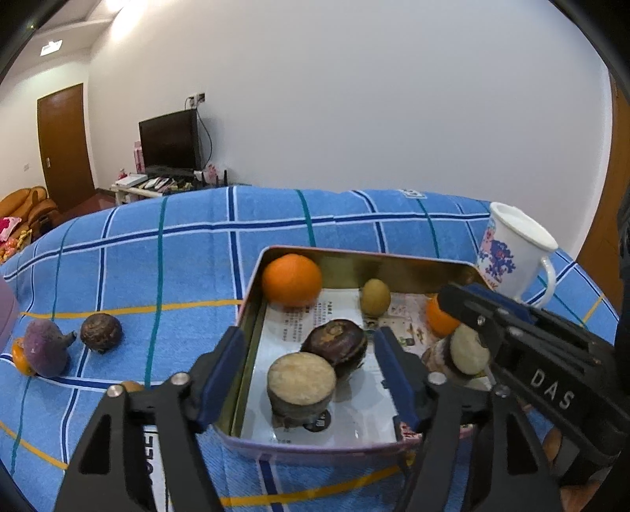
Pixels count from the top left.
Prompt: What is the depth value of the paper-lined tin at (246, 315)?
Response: 14.9 cm

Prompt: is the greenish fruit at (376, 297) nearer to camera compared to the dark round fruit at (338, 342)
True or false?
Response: false

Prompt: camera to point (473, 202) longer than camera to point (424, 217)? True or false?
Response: true

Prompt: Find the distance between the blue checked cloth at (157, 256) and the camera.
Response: 20.7 cm

